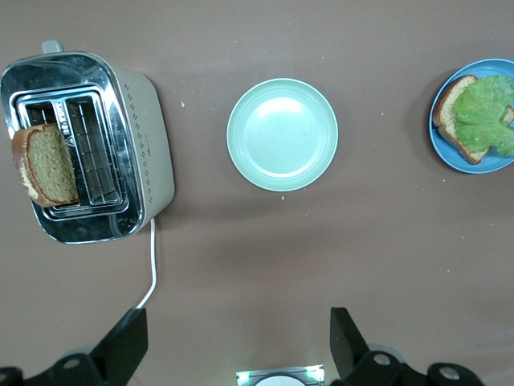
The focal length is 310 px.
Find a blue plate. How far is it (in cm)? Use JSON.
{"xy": [493, 161], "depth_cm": 57.2}
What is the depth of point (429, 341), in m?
0.674
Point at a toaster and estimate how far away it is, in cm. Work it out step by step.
Pixel: (104, 108)
Opposite edges: (68, 52), (112, 240)
Apparent span = sqrt((112 - 68)**2 + (240 - 52)**2) = 193 px
Physical span ~ 24.6 cm
Depth = focal length * physical span / apparent span = 310 * 24.6 / 193 = 39.5 cm
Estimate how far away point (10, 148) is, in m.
0.581
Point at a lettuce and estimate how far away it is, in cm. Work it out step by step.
Pixel: (480, 106)
Opposite edges: (484, 76), (484, 149)
Apparent span = 149 - 76 = 73 px
Physical span ~ 12.3 cm
Depth = focal length * physical span / apparent span = 310 * 12.3 / 73 = 52.2 cm
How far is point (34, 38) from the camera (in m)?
0.540
